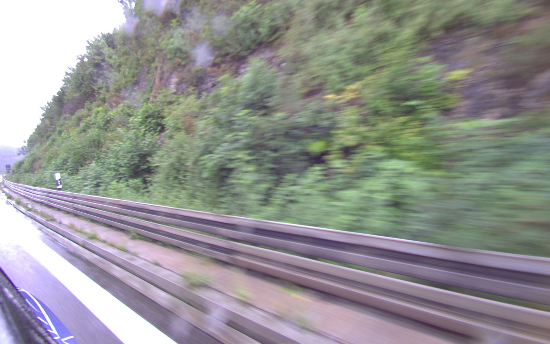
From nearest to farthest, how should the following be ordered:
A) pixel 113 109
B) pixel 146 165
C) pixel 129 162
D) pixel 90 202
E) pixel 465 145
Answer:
1. pixel 465 145
2. pixel 90 202
3. pixel 129 162
4. pixel 146 165
5. pixel 113 109

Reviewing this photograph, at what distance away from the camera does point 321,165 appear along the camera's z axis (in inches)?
178

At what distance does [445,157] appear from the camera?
4820mm

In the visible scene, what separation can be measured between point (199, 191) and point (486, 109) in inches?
264

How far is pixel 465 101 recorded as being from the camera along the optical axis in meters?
5.38

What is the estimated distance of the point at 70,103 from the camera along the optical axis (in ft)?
146

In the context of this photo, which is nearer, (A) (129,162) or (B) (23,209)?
(A) (129,162)

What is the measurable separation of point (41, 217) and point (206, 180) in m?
6.54

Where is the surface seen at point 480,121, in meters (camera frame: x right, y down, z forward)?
(3.23, -0.73, 4.40)

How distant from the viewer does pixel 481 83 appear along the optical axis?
17.0 feet

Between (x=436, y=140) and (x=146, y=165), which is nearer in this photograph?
(x=436, y=140)

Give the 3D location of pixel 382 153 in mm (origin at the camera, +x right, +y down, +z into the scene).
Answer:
(1920, -300, 4916)

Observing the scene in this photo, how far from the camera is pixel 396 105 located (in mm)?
5537

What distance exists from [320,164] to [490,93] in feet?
11.5

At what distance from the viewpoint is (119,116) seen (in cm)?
1699

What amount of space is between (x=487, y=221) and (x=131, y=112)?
745 inches

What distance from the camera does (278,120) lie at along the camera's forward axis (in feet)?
21.0

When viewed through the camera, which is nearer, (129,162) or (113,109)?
(129,162)

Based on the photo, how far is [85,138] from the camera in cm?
1861

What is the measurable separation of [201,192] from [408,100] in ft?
17.9

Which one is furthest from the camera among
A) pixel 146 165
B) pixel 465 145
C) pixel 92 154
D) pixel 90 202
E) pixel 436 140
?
pixel 92 154

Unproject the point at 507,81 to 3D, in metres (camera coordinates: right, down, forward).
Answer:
(4.23, -1.56, 5.10)

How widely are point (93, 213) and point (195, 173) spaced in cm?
299
